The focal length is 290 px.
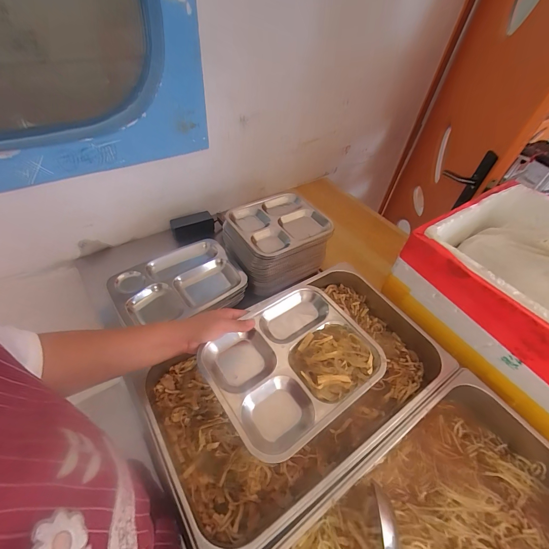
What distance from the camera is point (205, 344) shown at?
1.461ft

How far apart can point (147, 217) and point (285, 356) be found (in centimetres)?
66.6

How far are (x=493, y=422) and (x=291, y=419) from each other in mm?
421

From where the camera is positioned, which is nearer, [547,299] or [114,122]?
[547,299]

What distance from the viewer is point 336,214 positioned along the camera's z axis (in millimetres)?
1134

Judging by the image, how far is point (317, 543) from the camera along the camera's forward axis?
0.40m

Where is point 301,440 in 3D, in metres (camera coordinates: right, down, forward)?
(0.035, 0.212, 0.373)

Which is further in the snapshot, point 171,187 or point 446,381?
point 171,187

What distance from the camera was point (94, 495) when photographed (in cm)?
20.1

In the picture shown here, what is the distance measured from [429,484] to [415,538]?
81 millimetres

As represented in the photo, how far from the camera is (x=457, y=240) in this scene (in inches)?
28.46

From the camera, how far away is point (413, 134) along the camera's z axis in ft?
4.83

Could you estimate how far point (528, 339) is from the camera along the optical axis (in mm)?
477

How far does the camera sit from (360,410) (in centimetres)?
54.5

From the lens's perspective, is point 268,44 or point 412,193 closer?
point 268,44

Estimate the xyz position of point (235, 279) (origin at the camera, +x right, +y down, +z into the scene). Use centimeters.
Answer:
(-9.6, 1.2, 72.2)

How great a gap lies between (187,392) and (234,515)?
0.20 m

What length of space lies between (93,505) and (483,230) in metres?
0.92

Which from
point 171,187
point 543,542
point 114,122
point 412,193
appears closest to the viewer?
point 543,542

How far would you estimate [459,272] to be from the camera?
53.2cm

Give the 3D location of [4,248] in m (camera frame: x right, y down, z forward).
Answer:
(-0.725, -0.070, 0.782)

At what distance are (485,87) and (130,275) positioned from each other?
1.28m

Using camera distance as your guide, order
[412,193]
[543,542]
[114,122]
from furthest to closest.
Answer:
1. [412,193]
2. [114,122]
3. [543,542]
